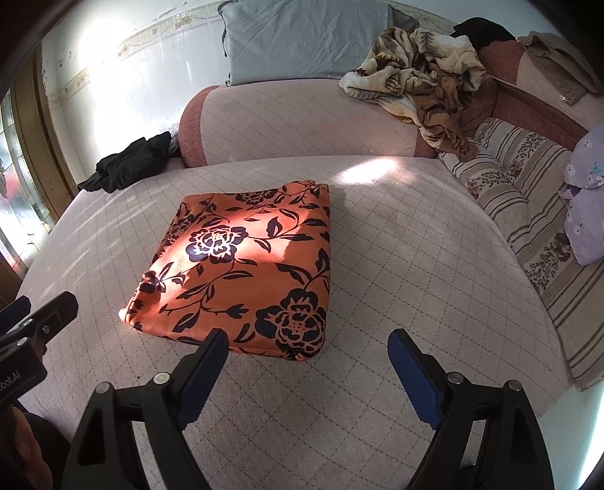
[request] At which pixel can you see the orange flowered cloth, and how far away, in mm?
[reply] column 241, row 271, 256 millimeters
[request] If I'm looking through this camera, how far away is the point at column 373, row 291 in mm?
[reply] Roughly 293 millimeters
